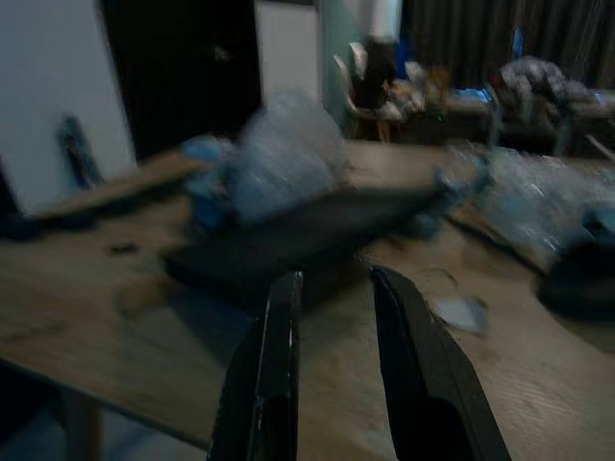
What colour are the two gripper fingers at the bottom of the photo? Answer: Black
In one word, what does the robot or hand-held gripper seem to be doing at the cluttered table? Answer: Reaching
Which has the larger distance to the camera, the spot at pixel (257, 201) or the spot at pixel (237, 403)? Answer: The spot at pixel (257, 201) is deeper.
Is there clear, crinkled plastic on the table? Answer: Yes, there is clear, crinkled plastic on the table.
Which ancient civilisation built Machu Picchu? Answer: Machu Picchu was built by the Inca civilisation.
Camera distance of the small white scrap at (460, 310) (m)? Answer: About 0.313 metres from the camera.
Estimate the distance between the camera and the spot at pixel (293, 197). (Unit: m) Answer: I'd estimate 0.377 metres.
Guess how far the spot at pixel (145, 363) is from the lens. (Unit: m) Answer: 0.273 metres or so.
